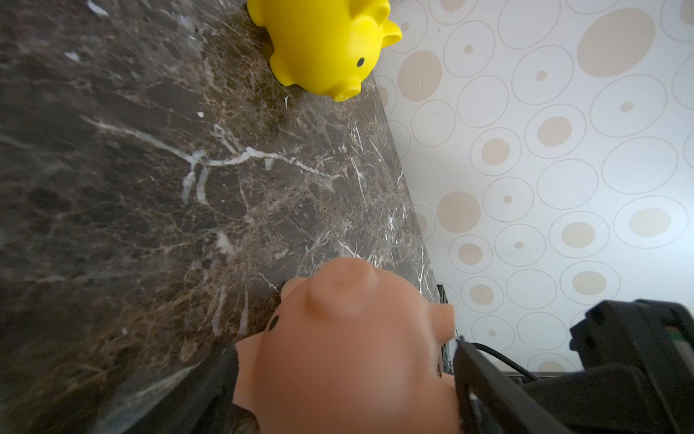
If a radar at the camera scanned the scene, which of the peach piggy bank near 338,369 or the yellow piggy bank near 329,37 would give the shorter echo delay?
the peach piggy bank
Viewed upside down, would the peach piggy bank near 338,369 look lower in the photo than the yellow piggy bank near 329,37?
no
If the two objects were actually the same size, which would look smaller in the image, the peach piggy bank near 338,369 or the yellow piggy bank near 329,37?
the yellow piggy bank
